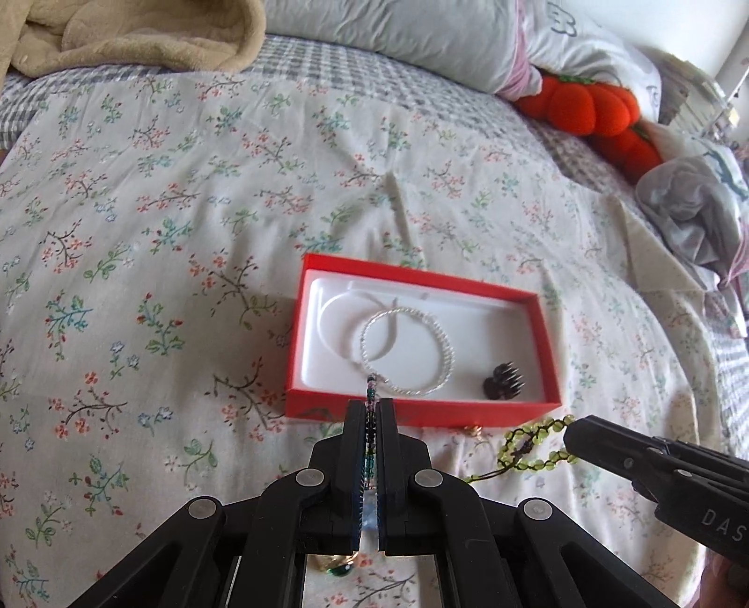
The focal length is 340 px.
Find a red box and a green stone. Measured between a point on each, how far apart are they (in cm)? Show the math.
Red box: pixel (422, 412), depth ≈ 20.3 cm
Green stone: pixel (340, 570), depth ≈ 16.3 cm
Gap in the image plane ≈ 10.6 cm
Depth gap = 20.3 - 16.3 = 4.0 cm
Distance = √(gap in the image plane² + depth gap²) = √(10.6² + 4.0²) = 11.3 cm
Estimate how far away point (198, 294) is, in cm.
23.4
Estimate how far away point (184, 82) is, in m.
0.313
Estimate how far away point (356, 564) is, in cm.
17.4
